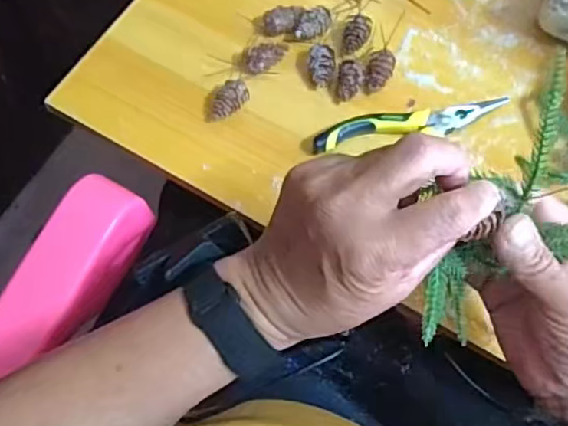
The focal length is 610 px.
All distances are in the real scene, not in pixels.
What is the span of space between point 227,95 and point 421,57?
0.562ft

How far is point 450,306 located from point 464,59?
0.219 m

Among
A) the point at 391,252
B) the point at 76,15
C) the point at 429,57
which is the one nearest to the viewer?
the point at 391,252

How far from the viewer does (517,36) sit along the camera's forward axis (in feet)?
1.721

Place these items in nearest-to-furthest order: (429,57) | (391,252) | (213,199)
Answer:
(391,252), (213,199), (429,57)

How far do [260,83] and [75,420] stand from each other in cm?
29.3

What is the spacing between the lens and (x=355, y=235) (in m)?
0.276

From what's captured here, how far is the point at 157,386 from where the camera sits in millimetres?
316

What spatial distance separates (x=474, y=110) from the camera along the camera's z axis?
1.586 feet

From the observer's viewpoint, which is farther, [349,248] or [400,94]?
[400,94]

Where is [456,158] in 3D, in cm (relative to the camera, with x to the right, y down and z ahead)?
(8.4, -2.7, 29.8)

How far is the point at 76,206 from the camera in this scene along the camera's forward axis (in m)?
0.453

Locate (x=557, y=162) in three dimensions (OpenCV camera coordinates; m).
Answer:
(0.215, -0.039, 0.478)

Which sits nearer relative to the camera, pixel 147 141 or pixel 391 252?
pixel 391 252

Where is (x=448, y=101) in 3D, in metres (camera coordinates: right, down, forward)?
(0.134, -0.091, 0.499)

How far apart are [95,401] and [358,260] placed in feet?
0.503

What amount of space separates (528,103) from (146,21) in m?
0.324

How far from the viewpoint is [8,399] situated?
0.318m

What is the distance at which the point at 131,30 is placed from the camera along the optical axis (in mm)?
510

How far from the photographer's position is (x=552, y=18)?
498mm

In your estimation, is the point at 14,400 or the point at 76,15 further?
the point at 76,15

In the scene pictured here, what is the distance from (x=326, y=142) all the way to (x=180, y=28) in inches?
6.43

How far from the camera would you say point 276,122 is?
49.0 cm
